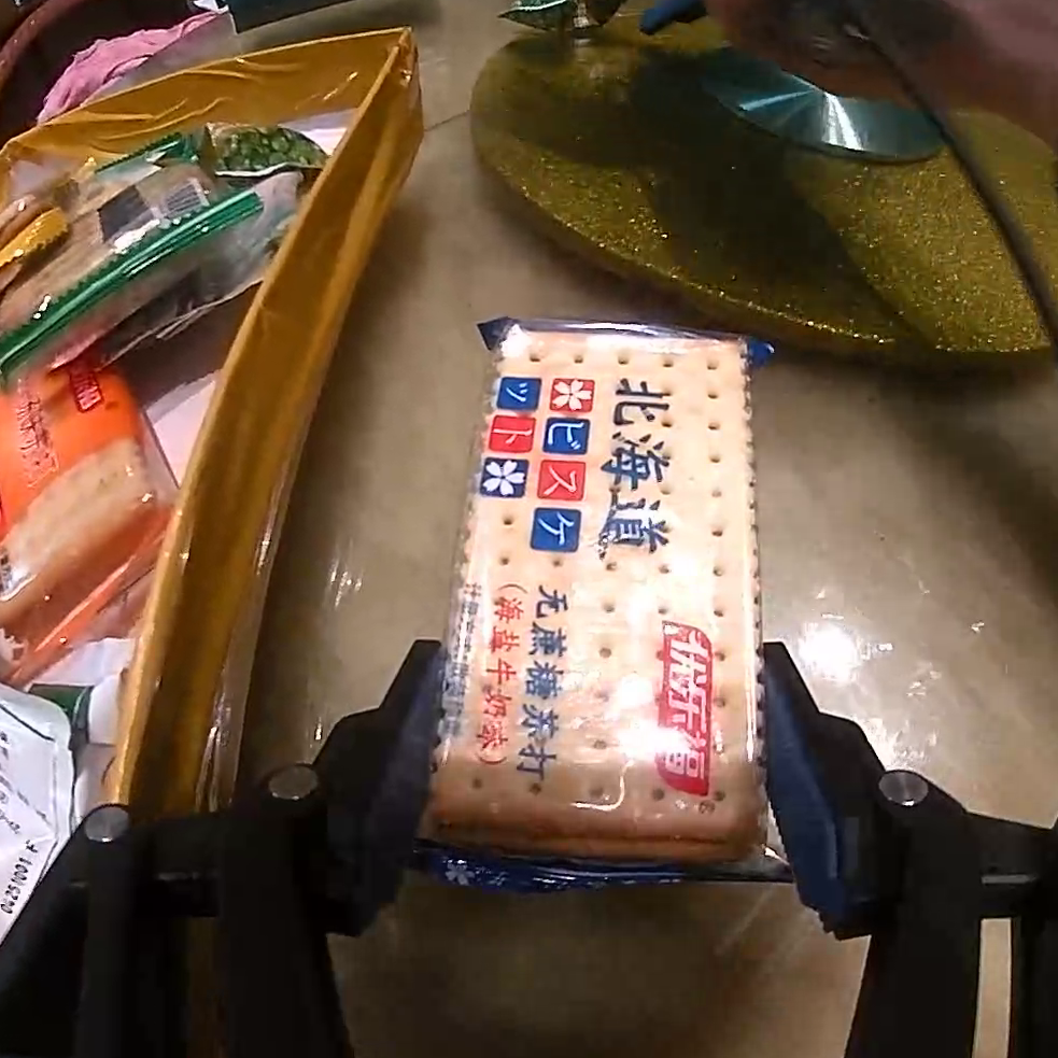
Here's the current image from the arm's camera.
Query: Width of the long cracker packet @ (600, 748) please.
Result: My estimate is 5.1 cm.
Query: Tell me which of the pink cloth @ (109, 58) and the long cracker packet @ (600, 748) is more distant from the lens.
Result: Looks like the pink cloth.
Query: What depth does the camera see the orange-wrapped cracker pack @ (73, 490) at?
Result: 11.7 cm.
